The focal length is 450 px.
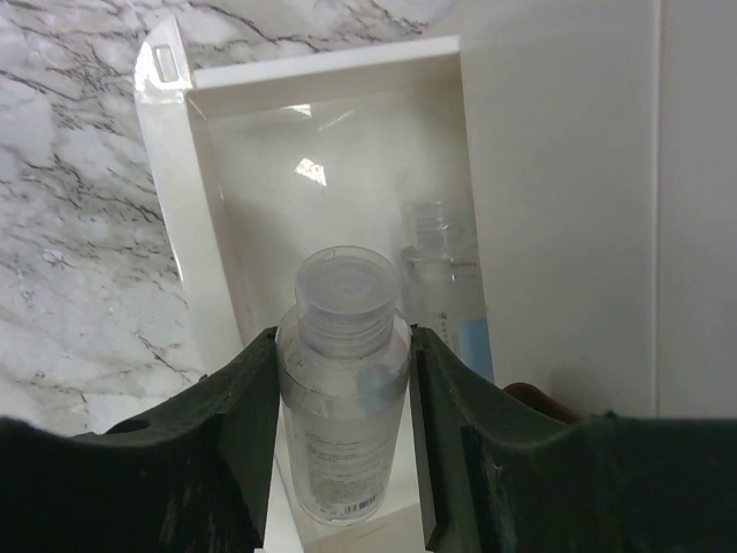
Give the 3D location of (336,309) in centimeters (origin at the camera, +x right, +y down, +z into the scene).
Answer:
(-0.9, 0.7, 11.0)

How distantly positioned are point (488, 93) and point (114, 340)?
192 mm

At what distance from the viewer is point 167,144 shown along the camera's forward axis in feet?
0.43

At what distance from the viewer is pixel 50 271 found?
196 mm

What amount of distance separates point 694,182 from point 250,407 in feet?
0.32

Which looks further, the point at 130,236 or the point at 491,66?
the point at 130,236

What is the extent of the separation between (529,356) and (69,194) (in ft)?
0.64

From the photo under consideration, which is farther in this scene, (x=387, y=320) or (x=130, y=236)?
(x=130, y=236)

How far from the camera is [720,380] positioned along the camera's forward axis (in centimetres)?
8.2

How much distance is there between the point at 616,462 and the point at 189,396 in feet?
0.26

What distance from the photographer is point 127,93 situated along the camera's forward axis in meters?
0.19

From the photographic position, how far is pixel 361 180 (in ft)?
0.71

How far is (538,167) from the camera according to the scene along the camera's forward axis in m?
0.12

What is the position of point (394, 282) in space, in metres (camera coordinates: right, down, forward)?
(0.006, 0.001, 0.117)

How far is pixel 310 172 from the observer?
21.4 centimetres

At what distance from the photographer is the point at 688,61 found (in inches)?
2.96

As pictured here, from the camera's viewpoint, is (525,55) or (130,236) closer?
(525,55)
